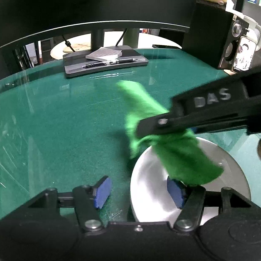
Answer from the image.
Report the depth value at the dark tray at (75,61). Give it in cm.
37.5cm
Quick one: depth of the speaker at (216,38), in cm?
41.4cm
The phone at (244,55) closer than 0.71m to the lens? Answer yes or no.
yes
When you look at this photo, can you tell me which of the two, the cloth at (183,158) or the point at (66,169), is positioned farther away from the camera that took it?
the point at (66,169)
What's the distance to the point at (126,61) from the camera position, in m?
0.379m
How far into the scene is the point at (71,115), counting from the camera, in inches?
9.5in
